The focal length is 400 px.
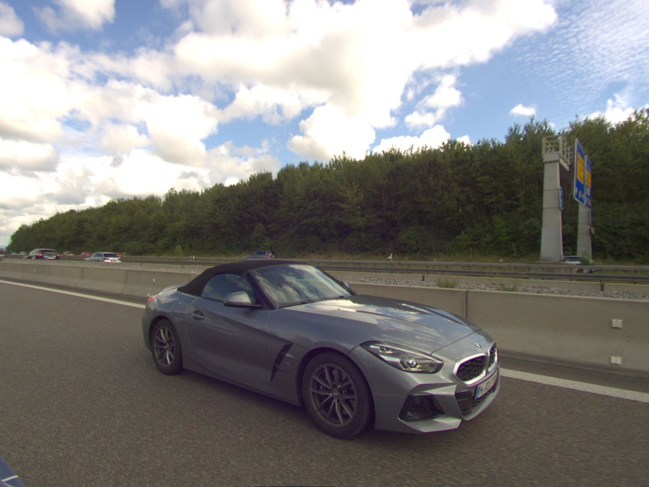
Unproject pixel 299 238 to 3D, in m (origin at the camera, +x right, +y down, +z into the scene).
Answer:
(-4.02, -0.71, 64.59)

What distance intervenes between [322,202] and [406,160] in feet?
44.3

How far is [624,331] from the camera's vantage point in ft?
16.1

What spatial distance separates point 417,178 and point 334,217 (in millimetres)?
18274

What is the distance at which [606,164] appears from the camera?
4408 centimetres

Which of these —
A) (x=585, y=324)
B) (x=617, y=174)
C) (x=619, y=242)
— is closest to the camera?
(x=585, y=324)

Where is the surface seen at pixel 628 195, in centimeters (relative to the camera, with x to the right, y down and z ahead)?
(3166, -491, 4448)

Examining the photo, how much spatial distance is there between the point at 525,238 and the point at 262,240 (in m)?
40.7

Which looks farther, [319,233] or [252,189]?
[252,189]

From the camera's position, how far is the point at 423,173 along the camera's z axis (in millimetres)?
51217

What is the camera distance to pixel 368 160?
226ft

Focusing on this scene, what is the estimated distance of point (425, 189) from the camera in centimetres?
5014

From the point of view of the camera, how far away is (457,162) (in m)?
52.0

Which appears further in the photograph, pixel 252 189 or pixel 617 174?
pixel 252 189

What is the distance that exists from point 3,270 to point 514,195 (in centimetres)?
4844

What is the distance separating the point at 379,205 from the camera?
59.3 m

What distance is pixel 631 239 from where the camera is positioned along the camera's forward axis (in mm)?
38260

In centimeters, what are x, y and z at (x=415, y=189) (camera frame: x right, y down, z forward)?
(1135, -653, 5155)

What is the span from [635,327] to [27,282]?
69.7ft

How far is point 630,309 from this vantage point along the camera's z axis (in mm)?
4912

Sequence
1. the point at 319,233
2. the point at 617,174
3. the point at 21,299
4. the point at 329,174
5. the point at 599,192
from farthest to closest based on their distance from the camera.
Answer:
the point at 329,174 > the point at 319,233 > the point at 599,192 > the point at 617,174 > the point at 21,299

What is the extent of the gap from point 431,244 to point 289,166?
119ft

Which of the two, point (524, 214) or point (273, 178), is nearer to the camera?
point (524, 214)
